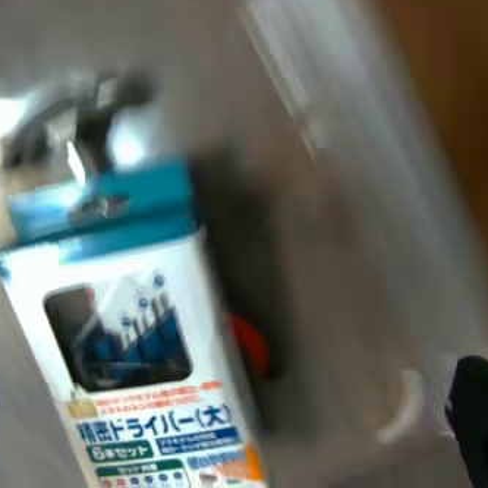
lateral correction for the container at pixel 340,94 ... Right.
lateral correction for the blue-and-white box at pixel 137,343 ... Left.
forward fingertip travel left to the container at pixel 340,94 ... 12.4 centimetres.
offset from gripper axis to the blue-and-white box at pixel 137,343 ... Left: 3.1 centimetres, down: 4.6 centimetres.
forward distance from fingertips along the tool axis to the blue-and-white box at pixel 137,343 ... 7.3 centimetres.
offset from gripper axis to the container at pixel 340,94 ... Right: 4.9 centimetres, up: 3.8 centimetres.
